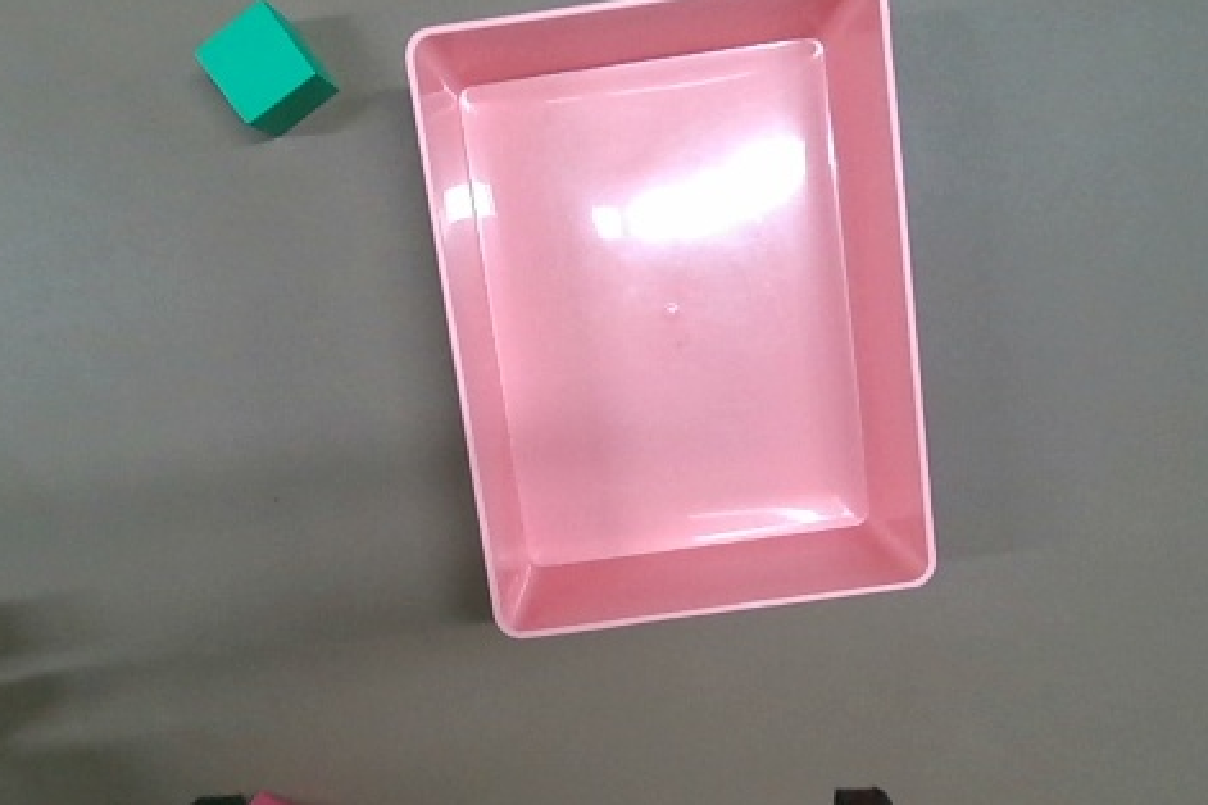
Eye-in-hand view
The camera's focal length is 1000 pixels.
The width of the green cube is 5 centimetres.
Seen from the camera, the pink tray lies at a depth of 59 centimetres.
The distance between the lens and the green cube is 54 centimetres.
